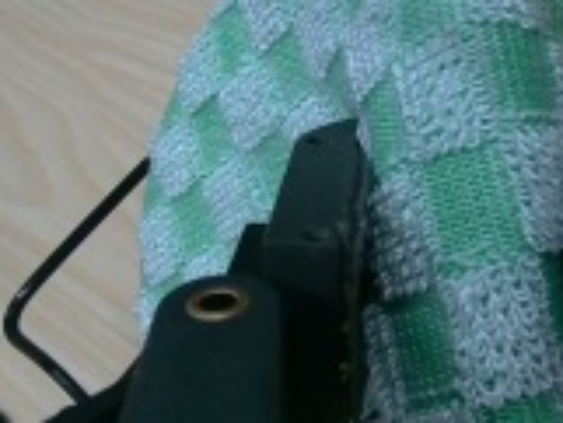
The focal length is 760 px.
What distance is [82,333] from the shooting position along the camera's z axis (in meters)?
0.246

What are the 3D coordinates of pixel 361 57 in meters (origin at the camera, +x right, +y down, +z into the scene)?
(0.010, -0.019, 0.091)

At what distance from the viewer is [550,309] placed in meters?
0.078

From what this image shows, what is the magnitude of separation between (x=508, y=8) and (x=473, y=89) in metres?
0.010

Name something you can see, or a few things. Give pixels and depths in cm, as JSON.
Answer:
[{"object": "bent cloth", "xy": [442, 152], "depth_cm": 8.3}]

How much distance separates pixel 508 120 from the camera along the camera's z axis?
0.265ft

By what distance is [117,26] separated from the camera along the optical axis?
0.315 meters

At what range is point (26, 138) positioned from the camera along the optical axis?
30.1 centimetres

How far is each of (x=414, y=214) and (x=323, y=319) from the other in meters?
0.017

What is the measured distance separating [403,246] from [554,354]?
2.0 centimetres

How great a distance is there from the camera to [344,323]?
0.075 m

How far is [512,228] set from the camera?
7.9 cm

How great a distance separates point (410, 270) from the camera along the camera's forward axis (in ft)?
0.273

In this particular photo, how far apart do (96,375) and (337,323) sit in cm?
17.5

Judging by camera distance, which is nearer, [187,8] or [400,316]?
[400,316]

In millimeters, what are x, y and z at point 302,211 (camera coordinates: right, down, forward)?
(2, 0, 79)

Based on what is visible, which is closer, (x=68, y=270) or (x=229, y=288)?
(x=229, y=288)

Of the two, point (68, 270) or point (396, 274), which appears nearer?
point (396, 274)
